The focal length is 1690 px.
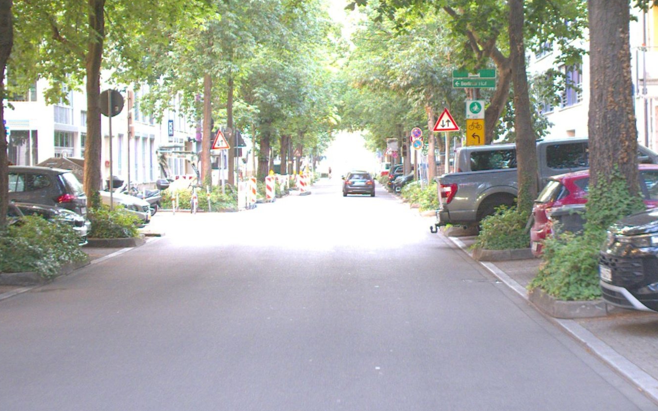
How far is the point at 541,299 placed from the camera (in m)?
19.9

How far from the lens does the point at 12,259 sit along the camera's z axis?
23.0 m

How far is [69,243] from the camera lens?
26744 millimetres

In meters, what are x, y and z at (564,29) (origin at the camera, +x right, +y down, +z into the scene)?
(4.39, -3.27, 31.42)

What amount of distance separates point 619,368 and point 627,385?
1.11 m

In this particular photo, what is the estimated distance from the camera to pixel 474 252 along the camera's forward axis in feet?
99.9

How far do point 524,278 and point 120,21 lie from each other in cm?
1432

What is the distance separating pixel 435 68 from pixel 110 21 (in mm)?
16824

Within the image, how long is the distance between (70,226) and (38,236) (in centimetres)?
249

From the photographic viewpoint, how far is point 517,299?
1991 cm

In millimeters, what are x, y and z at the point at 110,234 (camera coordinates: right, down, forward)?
(-4524, 584, 35047)

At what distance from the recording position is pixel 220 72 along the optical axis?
60696 millimetres

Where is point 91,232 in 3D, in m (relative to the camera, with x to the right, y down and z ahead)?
(-4.03, 0.46, 28.78)

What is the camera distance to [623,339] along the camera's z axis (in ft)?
49.1

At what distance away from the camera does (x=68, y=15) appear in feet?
117

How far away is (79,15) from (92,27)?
1230 millimetres

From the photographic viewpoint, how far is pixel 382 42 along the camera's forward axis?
63386mm

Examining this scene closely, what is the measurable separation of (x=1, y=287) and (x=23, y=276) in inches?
25.0
